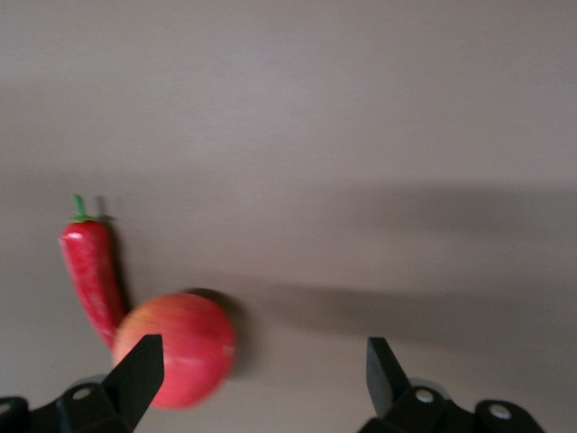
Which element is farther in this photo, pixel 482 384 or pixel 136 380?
pixel 482 384

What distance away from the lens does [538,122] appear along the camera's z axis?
20.3cm

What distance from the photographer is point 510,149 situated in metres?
0.21

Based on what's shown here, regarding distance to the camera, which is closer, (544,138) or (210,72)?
(544,138)

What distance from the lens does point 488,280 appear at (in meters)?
0.23

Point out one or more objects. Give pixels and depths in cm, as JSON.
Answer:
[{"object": "apple", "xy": [176, 346], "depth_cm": 21.6}, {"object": "chili", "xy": [91, 271], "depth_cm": 26.6}]

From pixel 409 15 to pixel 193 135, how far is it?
16.2 centimetres

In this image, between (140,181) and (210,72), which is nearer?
(210,72)

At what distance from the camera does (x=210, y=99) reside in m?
0.24

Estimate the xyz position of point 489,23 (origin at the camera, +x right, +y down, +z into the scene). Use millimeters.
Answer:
(115, -112, 199)

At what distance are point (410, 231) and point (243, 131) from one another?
0.13 metres

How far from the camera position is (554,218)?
21.1cm

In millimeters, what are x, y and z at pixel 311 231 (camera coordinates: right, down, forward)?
(15, 9, 247)

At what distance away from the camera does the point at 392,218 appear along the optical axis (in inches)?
9.15

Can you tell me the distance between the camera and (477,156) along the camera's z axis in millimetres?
214

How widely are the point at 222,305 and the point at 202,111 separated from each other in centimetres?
14.7

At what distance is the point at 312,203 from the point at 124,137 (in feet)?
0.50

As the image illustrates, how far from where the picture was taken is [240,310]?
272mm
